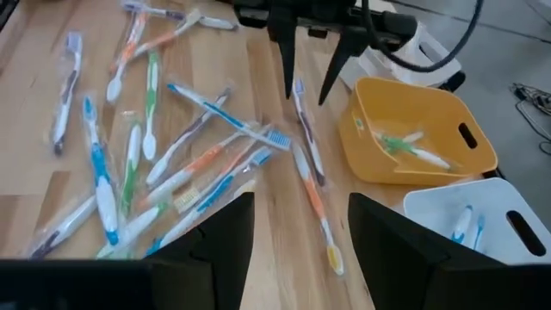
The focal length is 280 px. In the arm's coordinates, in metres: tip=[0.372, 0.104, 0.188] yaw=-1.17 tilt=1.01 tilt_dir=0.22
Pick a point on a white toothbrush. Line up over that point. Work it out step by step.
White toothbrush: at (104, 189)
Spot straight below the gripper: (227, 294)
Gap right in the image ≈ -0.127 m
Gap up in the image ≈ 0.079 m
Image right, in the arm's axes = (cos(yaw), sin(yaw)) = (cos(-1.17), sin(-1.17)) = (0.390, -0.921)
Image up, in the arm's axes = (-sin(yaw), cos(yaw)) = (0.921, 0.390)
Move = gap right · image right + gap up · image up = -0.127 · (0.390, -0.921) + 0.079 · (0.921, 0.390) = (0.023, 0.148) m
Goal = tip + move = (0.372, 0.104) + (0.023, 0.148) = (0.395, 0.252) m
Distance to move = √(0.023² + 0.148²) = 0.150 m
Lined up before the move (within 0.02 m)? 0.150 ≥ 0.02, so no
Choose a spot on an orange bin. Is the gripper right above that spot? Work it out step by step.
Orange bin: at (394, 108)
Spot straight below the gripper: (227, 294)
Gap right in the image ≈ 0.239 m
Gap up in the image ≈ 0.279 m
Image right, in the arm's axes = (cos(yaw), sin(yaw)) = (cos(-1.17), sin(-1.17)) = (0.390, -0.921)
Image up, in the arm's axes = (-sin(yaw), cos(yaw)) = (0.921, 0.390)
Move = gap right · image right + gap up · image up = 0.239 · (0.390, -0.921) + 0.279 · (0.921, 0.390) = (0.350, -0.111) m
Goal = tip + move = (0.372, 0.104) + (0.350, -0.111) = (0.722, -0.007) m
Distance to move = √(0.350² + (-0.111)²) = 0.367 m
Lined up (within 0.02 m)? 0.367 ≥ 0.02, so no
